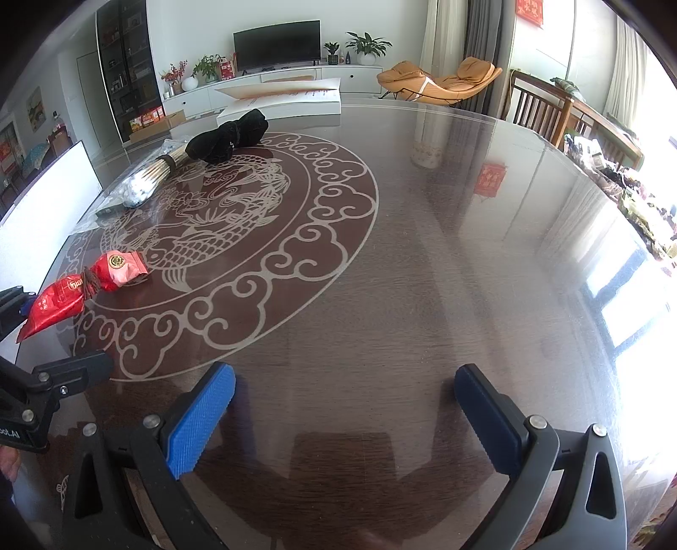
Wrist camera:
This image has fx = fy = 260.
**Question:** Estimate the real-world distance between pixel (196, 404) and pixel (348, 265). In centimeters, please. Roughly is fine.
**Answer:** approximately 11 cm

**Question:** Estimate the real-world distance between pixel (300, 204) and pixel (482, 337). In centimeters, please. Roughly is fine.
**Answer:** approximately 16 cm

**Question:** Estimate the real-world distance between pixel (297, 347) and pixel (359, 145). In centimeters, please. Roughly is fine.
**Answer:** approximately 24 cm

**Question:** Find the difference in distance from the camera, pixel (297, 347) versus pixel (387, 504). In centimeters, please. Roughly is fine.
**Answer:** approximately 4 cm

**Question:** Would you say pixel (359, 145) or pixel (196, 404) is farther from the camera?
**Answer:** pixel (359, 145)

